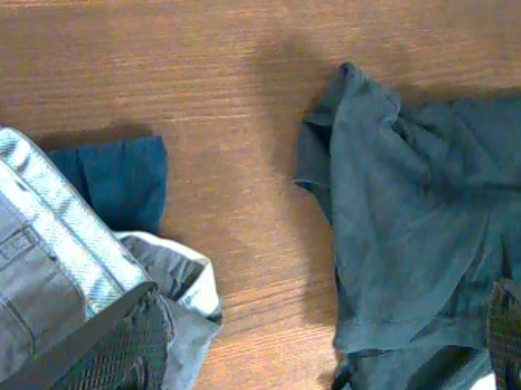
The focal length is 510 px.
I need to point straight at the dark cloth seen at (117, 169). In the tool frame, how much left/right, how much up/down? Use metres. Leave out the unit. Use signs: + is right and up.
-0.156, -0.116
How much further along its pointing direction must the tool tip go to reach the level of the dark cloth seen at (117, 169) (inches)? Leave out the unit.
9.7
